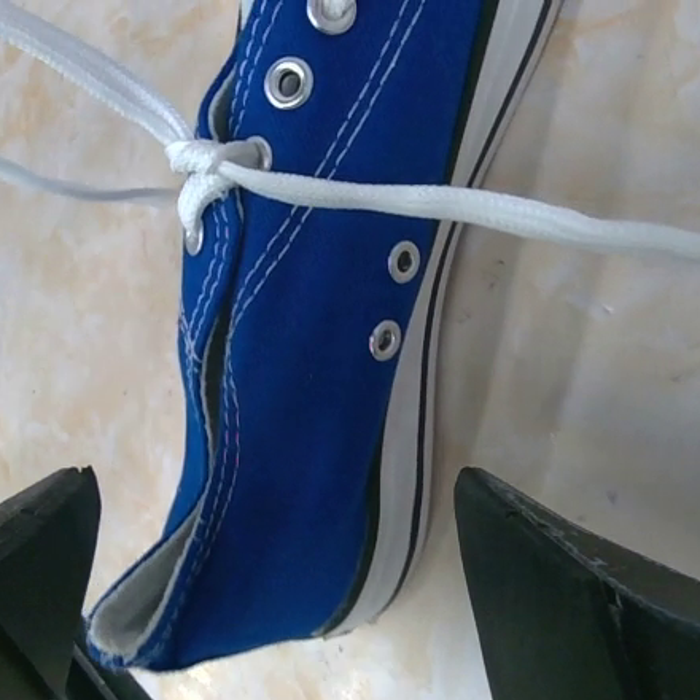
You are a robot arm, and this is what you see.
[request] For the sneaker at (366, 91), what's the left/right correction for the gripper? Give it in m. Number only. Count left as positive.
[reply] -0.019
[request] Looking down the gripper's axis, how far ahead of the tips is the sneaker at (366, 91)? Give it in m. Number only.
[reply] 0.050
